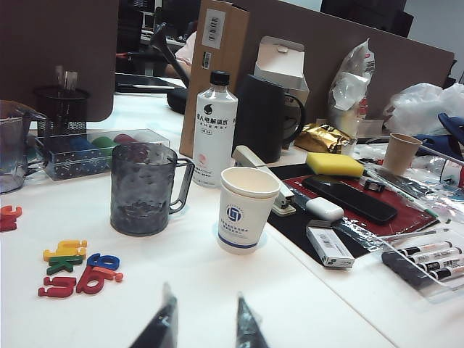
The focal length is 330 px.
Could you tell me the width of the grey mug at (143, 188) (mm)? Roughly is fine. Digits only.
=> 100
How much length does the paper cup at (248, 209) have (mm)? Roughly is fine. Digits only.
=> 107
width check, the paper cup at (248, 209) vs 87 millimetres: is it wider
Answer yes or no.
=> No.
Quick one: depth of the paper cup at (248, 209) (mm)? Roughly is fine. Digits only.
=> 385
